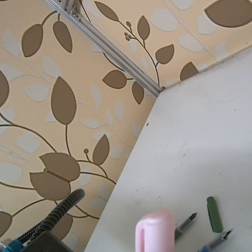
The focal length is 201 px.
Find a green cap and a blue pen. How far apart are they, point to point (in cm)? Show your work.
Green cap: at (214, 213), depth: about 32.1 cm
Blue pen: at (209, 250), depth: about 29.9 cm
Difference in the image plane: about 4.7 cm
Depth difference = 32.1 - 29.9 = 2.2 cm
Total distance = sqrt(difference in the image plane^2 + depth difference^2) = sqrt(4.7^2 + 2.2^2) = 5.2 cm
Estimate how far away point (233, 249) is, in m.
0.279
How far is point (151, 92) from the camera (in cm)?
86.5
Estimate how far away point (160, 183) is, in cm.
49.6
